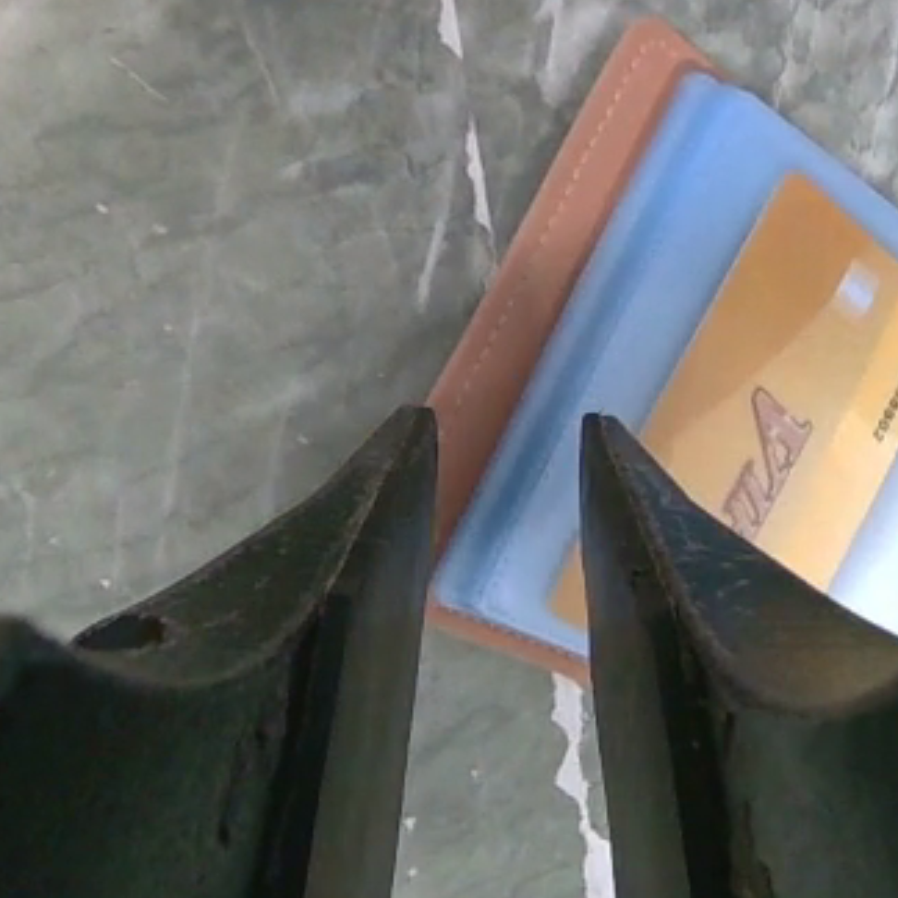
Q: From the wrist camera, does the orange-gold card near (799, 386) show up left or right of the gripper?
A: right
Q: Checking: how far is the orange-gold card near (799, 386) from my camera right now?
A: 192 mm
